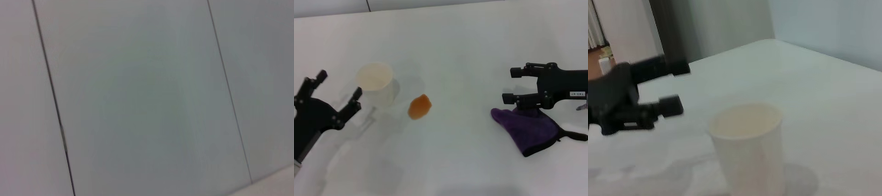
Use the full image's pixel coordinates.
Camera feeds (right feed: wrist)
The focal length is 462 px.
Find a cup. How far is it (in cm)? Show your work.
Location: (749, 156)
Edge pixels: (718, 158), (782, 155)
Size in pixels = √((782 − 718)² + (158 − 155)²) = 64 px
Physical size ≈ 5.8 cm
Distance from the camera = focal length × physical size / size in pixels = 462 × 5.8 / 64 = 41.9 cm
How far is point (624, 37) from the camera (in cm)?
214.1
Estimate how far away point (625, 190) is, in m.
0.50
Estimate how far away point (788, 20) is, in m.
0.83
